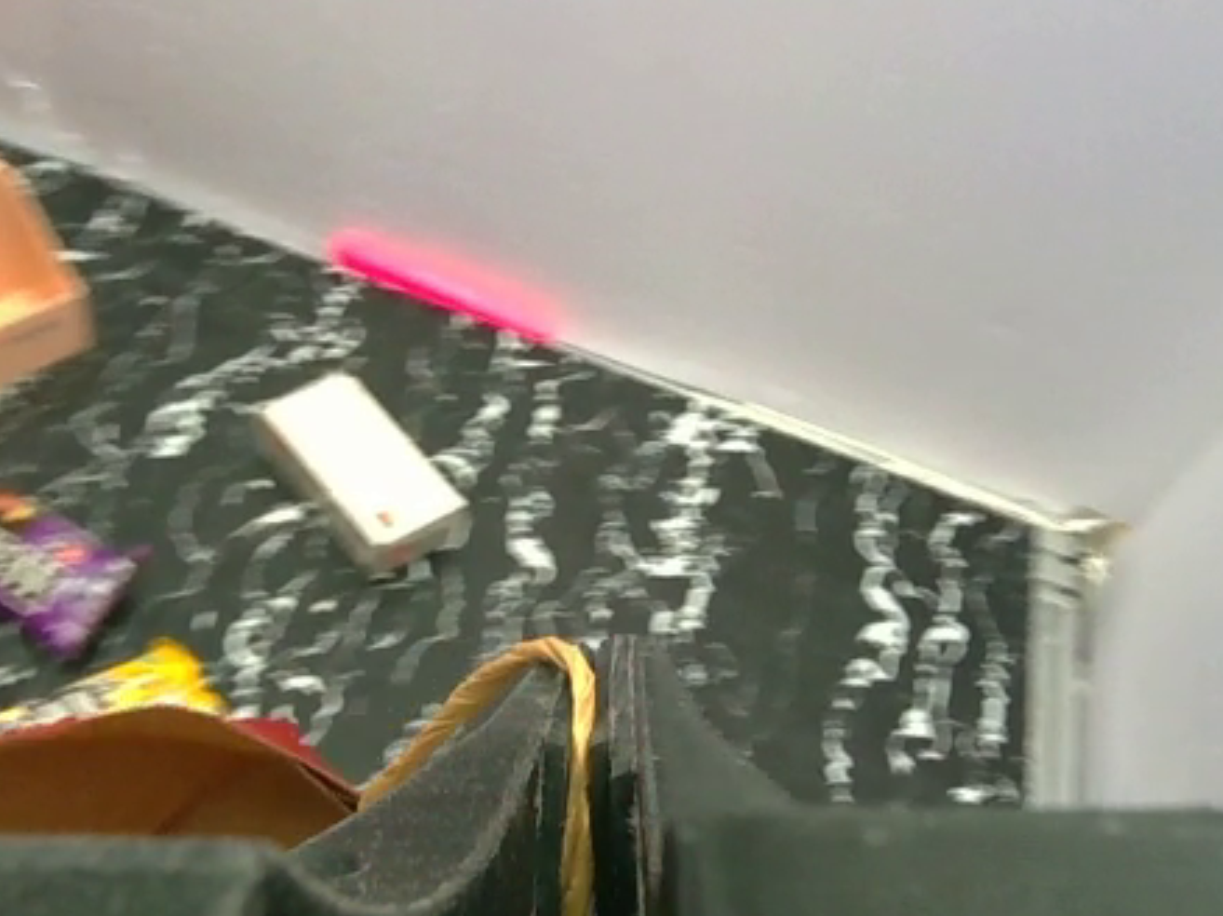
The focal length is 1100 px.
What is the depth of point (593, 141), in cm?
66.8
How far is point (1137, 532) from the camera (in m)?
0.755
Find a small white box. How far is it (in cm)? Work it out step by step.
Location: (336, 445)
Edges: (324, 508), (405, 439)
Span in the image = √((405 − 324)² + (508 − 439)²) = 106 px
Actual span ≈ 5.9 cm
Depth = focal length × actual span / span in the image = 1100 × 5.9 / 106 = 61.2 cm
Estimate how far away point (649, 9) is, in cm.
60.8
